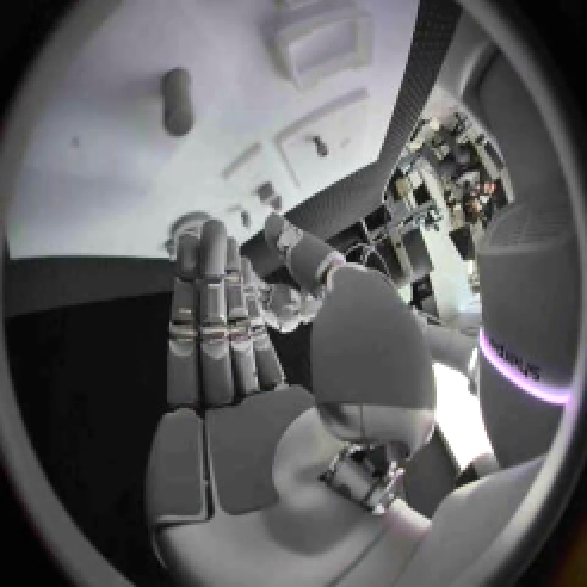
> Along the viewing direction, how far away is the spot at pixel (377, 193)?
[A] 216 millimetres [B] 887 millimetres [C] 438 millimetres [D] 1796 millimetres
C
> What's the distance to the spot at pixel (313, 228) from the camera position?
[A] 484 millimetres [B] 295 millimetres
A
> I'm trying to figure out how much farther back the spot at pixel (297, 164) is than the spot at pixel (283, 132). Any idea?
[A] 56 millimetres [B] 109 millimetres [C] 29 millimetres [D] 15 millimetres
A
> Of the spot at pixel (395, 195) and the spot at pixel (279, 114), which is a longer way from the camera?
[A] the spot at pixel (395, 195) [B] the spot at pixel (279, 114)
A
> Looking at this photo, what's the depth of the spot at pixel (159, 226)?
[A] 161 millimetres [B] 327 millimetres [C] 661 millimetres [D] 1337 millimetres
A
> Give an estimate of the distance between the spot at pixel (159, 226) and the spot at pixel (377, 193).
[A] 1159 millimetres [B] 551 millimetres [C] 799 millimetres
B
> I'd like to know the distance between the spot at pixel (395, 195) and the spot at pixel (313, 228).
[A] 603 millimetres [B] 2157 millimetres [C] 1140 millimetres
C
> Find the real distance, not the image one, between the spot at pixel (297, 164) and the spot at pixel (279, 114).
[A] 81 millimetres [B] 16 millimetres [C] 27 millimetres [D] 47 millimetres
A
